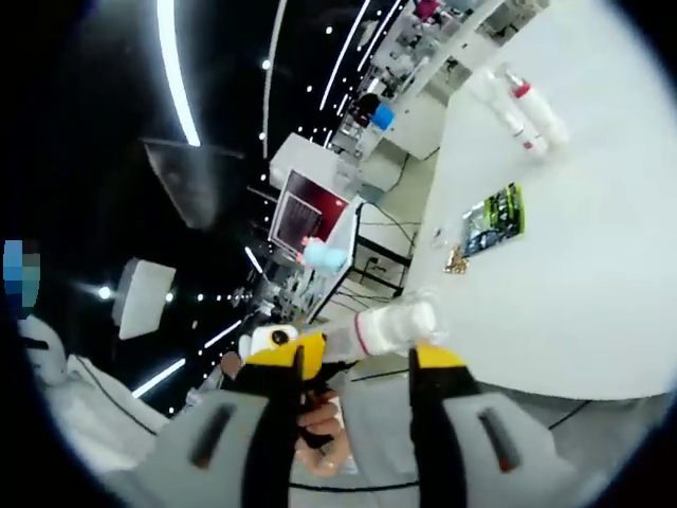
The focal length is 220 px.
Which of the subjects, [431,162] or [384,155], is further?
[384,155]

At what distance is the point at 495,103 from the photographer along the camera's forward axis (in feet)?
0.787

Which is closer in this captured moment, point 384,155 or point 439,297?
point 439,297

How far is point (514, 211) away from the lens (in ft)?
0.984

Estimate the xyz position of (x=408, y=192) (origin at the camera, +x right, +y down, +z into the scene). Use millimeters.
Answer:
(827, -829, 3144)

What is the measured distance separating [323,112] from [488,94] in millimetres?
5926

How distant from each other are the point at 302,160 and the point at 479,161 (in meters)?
4.649

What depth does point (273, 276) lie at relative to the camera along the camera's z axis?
480.5cm

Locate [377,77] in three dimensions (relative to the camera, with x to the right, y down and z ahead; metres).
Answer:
(0.633, -4.474, 4.545)

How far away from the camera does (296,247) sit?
2.774ft

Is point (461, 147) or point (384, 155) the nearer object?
point (461, 147)

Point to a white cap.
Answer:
(394,327)

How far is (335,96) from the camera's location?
496.5 cm

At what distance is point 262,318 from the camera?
486.0 centimetres

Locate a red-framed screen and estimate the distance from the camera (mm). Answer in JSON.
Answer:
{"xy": [307, 209], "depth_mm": 726}

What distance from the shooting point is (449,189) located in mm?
556

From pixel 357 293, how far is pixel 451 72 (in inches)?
176.36

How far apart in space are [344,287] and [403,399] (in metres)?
1.633

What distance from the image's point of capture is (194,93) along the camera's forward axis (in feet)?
4.998
